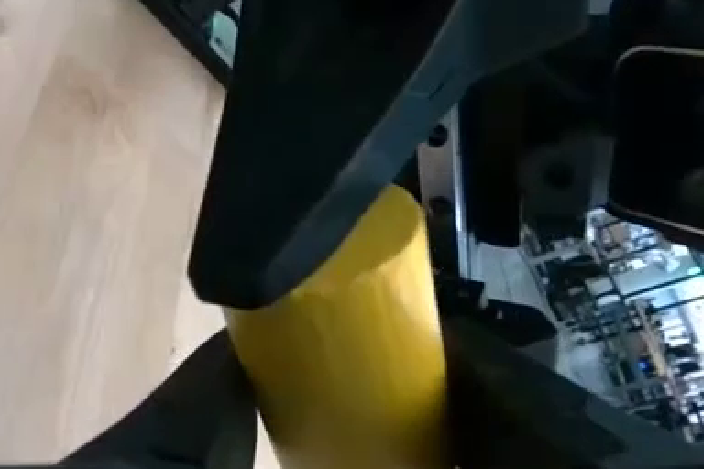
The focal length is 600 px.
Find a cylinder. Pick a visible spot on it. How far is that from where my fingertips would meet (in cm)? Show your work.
Where the fingertips would meet: at (344, 344), depth ≈ 10.9 cm
Cylinder: at (341, 350), depth ≈ 7.8 cm
Ahead = object depth - fingertip depth = 7.8 - 10.9 = -3.1 cm
Right of the fingertips ≈ -0.3 cm
Down from the fingertips ≈ -0.4 cm
Distance = sqrt(ahead^2 + right^2 + down^2) = sqrt((-3.1)^2 + (-0.3)^2 + (-0.4)^2) = 3.1 cm
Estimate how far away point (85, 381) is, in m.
0.330
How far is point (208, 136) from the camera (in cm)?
53.3
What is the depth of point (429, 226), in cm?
15.5
